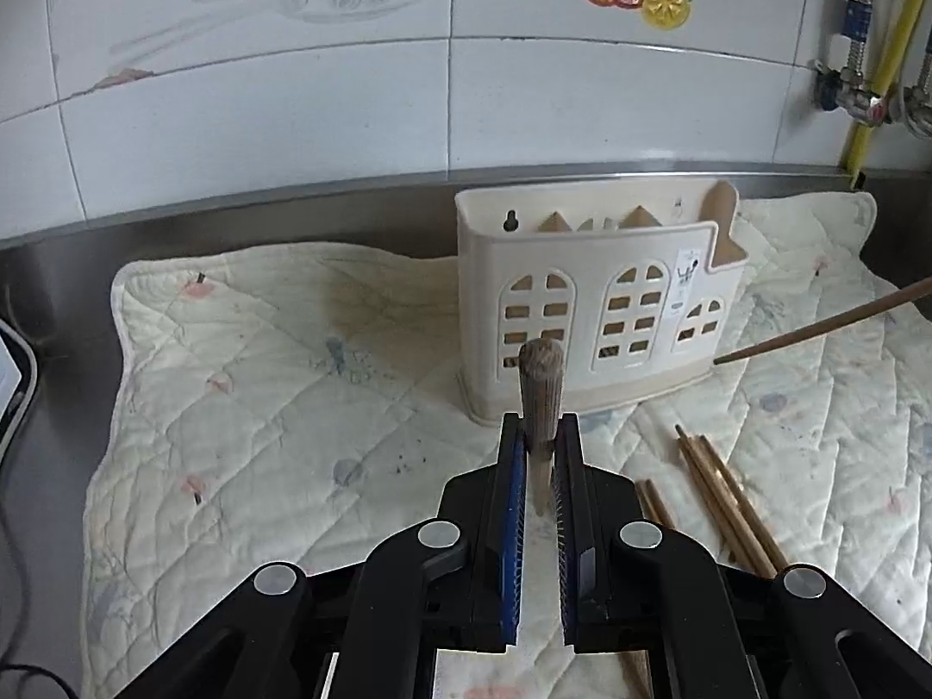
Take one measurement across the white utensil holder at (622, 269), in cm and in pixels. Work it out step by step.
Physical size ≈ 15.6 cm
Edge pixels: (592, 181), (611, 407)
Apparent size = √((611 - 592)² + (407 - 181)²) = 227 px
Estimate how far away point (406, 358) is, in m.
0.39
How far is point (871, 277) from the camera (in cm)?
55.6
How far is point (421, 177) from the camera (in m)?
0.40
